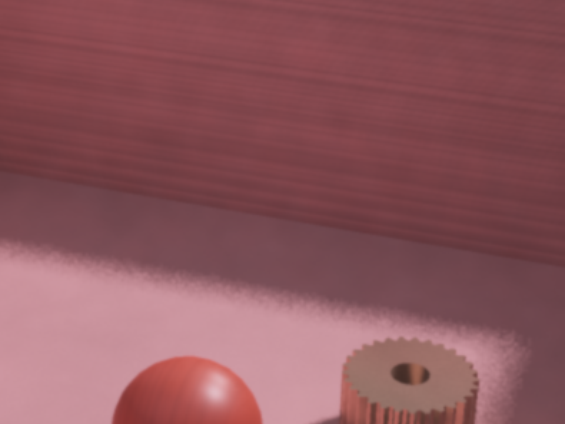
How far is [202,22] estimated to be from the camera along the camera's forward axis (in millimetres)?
518

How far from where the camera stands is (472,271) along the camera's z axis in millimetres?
514

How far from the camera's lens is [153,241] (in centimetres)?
52.6

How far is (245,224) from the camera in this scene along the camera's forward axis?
539mm

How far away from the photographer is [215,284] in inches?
19.75

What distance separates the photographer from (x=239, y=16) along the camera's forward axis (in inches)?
20.18

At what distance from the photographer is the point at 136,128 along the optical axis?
0.544 meters

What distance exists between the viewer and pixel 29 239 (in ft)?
1.721

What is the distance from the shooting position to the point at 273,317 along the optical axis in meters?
0.485
